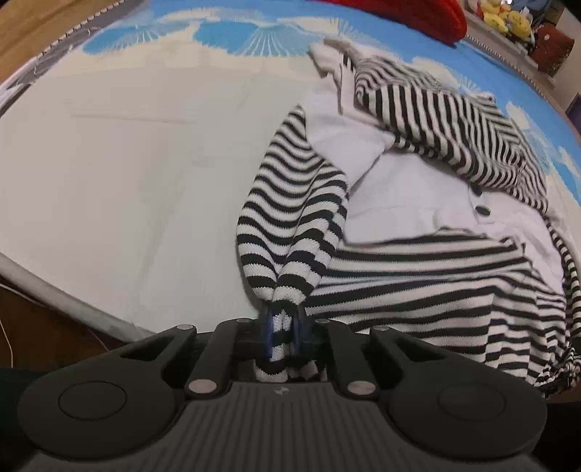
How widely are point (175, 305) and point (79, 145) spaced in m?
0.238

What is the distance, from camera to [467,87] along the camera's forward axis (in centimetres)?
45.2

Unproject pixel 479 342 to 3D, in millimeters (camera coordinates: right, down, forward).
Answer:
(145, 74, 153)

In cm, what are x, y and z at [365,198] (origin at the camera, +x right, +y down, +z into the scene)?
(7.2, -4.1, 23.3)

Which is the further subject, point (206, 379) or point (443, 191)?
point (443, 191)

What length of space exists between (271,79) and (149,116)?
163mm

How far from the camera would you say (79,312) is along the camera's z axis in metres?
0.166

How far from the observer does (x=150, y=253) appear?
0.618ft

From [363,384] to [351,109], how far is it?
293mm

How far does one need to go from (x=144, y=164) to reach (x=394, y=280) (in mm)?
243

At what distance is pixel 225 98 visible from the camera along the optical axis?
0.279 metres

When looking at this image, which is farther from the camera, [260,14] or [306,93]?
[260,14]

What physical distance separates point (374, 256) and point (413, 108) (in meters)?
0.196

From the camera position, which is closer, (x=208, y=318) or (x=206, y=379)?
(x=206, y=379)

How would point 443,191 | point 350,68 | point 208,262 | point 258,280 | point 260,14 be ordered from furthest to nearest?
point 260,14 > point 350,68 > point 443,191 > point 208,262 > point 258,280

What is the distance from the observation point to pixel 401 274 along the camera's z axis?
0.638 feet

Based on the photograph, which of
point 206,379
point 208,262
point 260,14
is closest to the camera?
point 206,379

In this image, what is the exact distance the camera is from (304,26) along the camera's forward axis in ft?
1.408

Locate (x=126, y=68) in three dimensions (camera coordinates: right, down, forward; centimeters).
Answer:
(-25.1, -27.7, 30.3)

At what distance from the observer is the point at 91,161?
0.223 metres

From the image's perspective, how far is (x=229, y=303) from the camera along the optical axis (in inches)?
7.05

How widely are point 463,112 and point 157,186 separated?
360mm

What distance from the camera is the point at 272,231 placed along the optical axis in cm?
18.9
